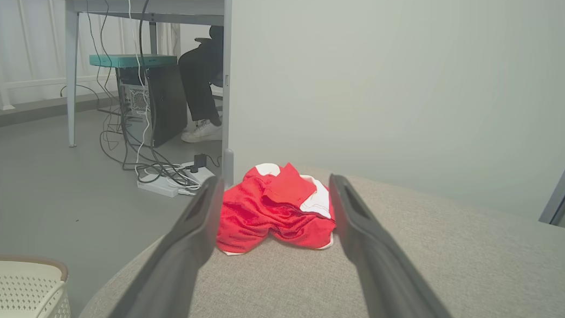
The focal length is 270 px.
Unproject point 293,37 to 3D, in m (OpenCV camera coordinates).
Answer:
(0.032, -0.354, 0.784)

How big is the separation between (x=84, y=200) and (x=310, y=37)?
41.94 inches

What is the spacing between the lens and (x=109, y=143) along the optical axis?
5.320ft

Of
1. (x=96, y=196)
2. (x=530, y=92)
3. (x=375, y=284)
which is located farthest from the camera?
(x=96, y=196)

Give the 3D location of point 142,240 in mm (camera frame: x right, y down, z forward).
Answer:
(-475, 278, 887)

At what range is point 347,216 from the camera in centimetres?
8.2

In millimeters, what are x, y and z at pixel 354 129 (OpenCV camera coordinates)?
(213, -87, 800)

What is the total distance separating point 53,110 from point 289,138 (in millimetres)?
1976

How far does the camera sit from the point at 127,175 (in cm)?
129.6

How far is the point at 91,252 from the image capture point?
81.1 cm

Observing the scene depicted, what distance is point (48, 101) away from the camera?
6.083 ft

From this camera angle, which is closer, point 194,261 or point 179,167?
point 194,261

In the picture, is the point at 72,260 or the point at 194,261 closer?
the point at 194,261

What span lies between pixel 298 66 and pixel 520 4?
54.1 centimetres

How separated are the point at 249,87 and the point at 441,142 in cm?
59.6

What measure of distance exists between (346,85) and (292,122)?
0.200 meters

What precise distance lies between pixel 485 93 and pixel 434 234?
487mm

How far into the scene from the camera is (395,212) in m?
0.418

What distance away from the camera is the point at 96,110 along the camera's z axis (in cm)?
216.8

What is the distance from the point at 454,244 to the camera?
1.149 feet

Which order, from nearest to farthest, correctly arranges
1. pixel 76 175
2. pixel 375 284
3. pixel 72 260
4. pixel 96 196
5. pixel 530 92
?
pixel 375 284 → pixel 530 92 → pixel 72 260 → pixel 96 196 → pixel 76 175

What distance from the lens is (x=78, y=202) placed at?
3.411 feet

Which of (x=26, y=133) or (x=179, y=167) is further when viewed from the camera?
(x=26, y=133)
